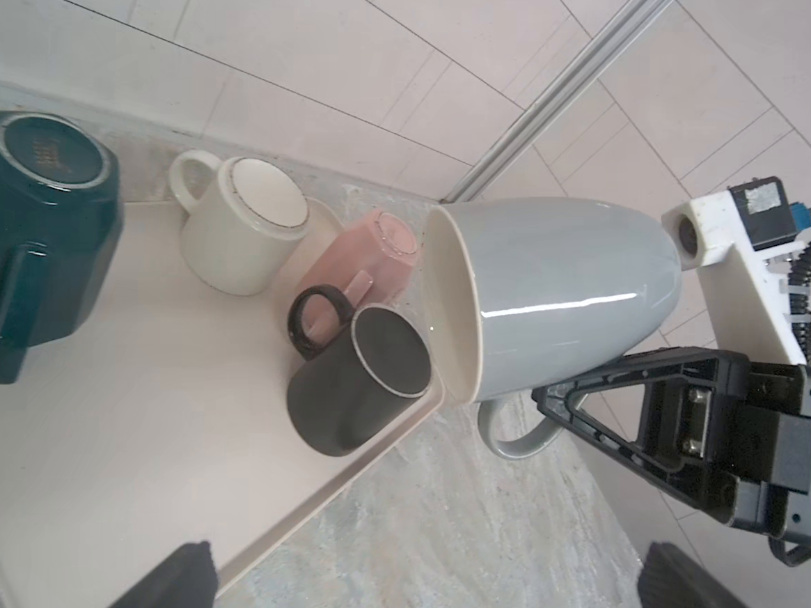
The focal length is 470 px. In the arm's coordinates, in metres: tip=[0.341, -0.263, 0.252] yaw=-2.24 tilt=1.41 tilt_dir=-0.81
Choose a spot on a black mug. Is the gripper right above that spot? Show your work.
Black mug: at (360, 384)
Spot straight below the gripper: below the picture
Offset right in the picture ~ 0.062 m
Offset up in the picture ~ 0.176 m
Picture right, in the arm's axes = (cos(yaw), sin(yaw)) = (cos(-2.24), sin(-2.24)) = (-0.620, -0.784)
Picture up, in the arm's axes = (-sin(yaw), cos(yaw)) = (0.784, -0.620)
Move = offset right * picture right + offset up * picture up = 0.062 * (-0.620, -0.784) + 0.176 * (0.784, -0.620) = (0.100, -0.158) m
New position = tip + move = (0.341, -0.263) + (0.100, -0.158) = (0.441, -0.421) m
Length of the move = sqrt(0.100**2 + (-0.158)**2) = 0.187 m
Lined up (within 0.02 m)? 0.187 >= 0.02, so no
